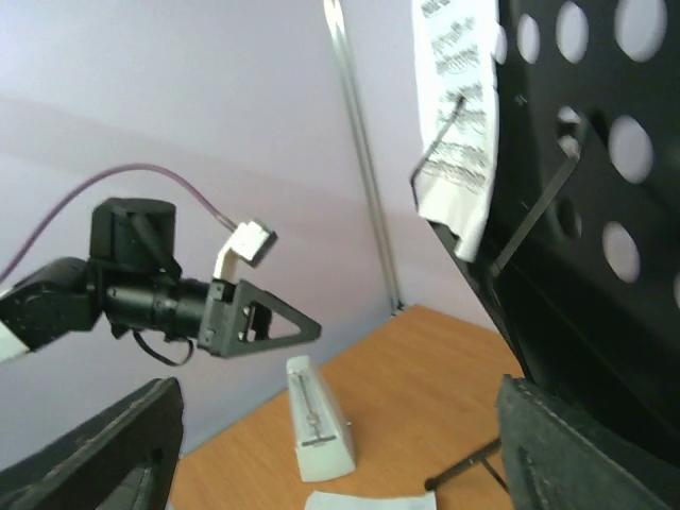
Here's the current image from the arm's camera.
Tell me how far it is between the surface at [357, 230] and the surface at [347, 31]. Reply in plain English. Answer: Roughly 17.7 inches in a straight line.
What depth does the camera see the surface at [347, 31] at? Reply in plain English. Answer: The depth is 35.7 inches.
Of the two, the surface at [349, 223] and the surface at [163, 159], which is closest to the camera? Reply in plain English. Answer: Closer: the surface at [163, 159]
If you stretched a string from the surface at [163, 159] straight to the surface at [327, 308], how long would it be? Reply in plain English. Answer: approx 20.1 inches
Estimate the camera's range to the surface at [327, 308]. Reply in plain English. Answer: That's 40.8 inches.
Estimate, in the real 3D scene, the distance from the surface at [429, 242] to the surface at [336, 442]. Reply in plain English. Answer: Best guess: 19.8 inches.
